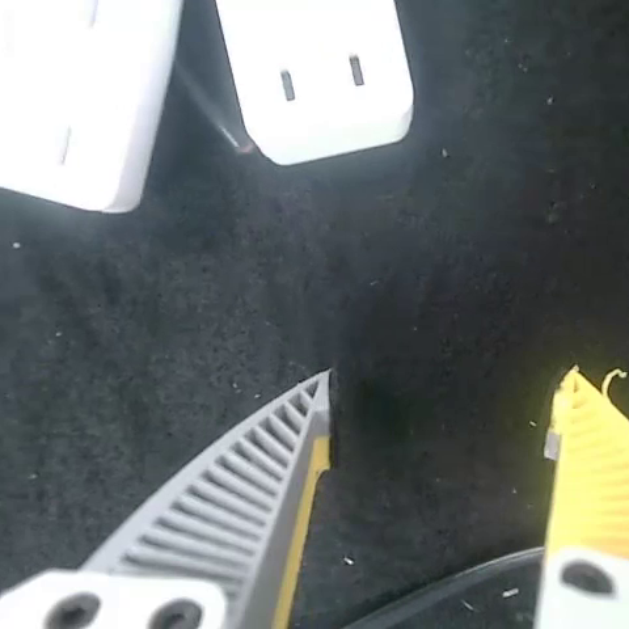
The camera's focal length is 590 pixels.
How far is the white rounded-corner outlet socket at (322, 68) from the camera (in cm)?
10.3
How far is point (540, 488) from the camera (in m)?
0.135
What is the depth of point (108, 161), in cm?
10.2
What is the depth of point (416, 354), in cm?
13.2
